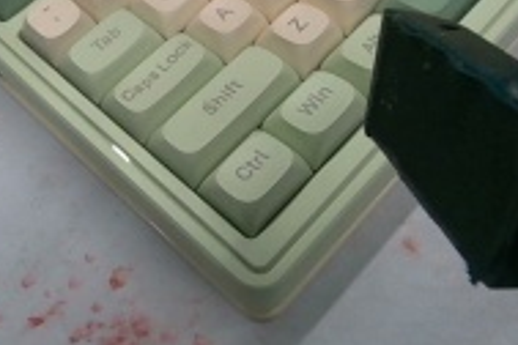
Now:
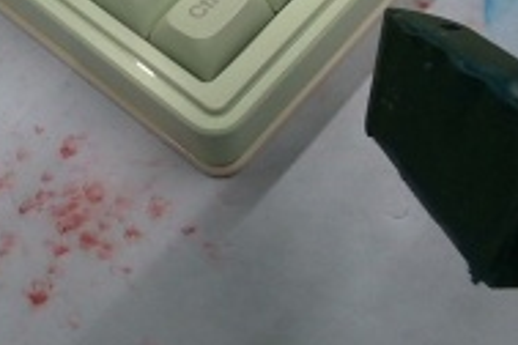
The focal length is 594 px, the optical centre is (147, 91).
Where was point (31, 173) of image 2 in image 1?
[82, 302]
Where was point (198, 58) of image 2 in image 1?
[243, 218]
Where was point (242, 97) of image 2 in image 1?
[283, 256]
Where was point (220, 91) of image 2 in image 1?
[263, 249]
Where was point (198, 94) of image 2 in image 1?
[242, 250]
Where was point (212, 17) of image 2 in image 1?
[257, 180]
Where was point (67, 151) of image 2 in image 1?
[115, 283]
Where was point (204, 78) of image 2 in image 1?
[248, 234]
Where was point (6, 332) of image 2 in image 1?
out of view
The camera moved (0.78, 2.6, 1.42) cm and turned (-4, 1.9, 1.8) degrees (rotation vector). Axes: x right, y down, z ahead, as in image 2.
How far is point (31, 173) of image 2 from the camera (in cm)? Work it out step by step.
Same point in image 1: (82, 302)
Lens distortion: small
With the camera's turn undone = (82, 302) rotated by (4, -1.9, -1.8) degrees = (70, 259)
Disparity in y = 259 - 173 = 86 px
Pixels from centre = 259 - 91 = 168 px
Depth = (focal length * move down - pixels from centre * move ahead) / disparity = (594 * 2.6 - 168 * 1.42) / 86 = (1544.4 - 238.56) / 86 = 1305.84 / 86 = 15.2 cm
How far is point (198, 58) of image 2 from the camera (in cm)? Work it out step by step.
Same point in image 1: (243, 218)
Lens distortion: small
With the camera's turn undone = (243, 218) rotated by (4, -1.9, -1.8) degrees = (225, 172)
Disparity in y = 172 - 58 = 114 px
Pixels from centre = 172 - 91 = 81 px
Depth = (focal length * move down - pixels from centre * move ahead) / disparity = (594 * 2.6 - 81 * 1.42) / 114 = (1544.4 - 115.02) / 114 = 1429.38 / 114 = 12.5 cm
